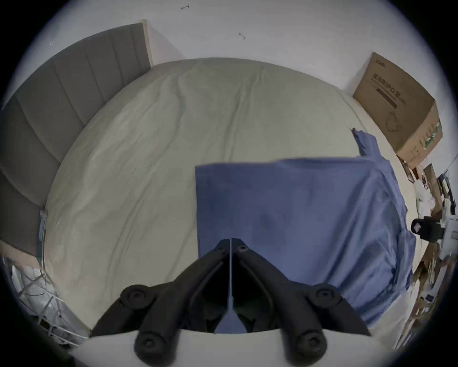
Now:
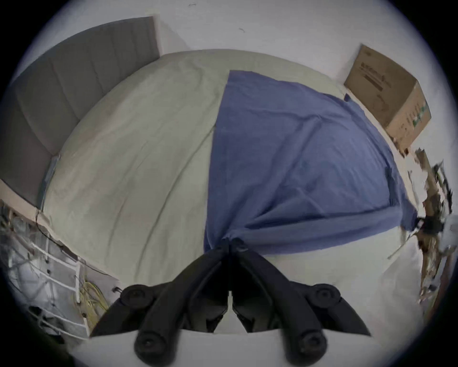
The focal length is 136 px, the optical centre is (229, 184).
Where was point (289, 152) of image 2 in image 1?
hidden
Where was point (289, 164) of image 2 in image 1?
hidden
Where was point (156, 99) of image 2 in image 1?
[119, 165]
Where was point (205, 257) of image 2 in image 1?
on the gripper
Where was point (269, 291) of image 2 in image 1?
on the gripper
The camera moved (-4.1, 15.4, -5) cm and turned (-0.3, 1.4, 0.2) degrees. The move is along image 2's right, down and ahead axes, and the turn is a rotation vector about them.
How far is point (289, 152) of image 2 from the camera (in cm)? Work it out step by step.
Same point in image 1: hidden, so can't triangulate
Depth ≈ 19.3 cm
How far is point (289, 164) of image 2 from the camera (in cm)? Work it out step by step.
Same point in image 1: hidden, so can't triangulate
Depth ≈ 18.5 cm
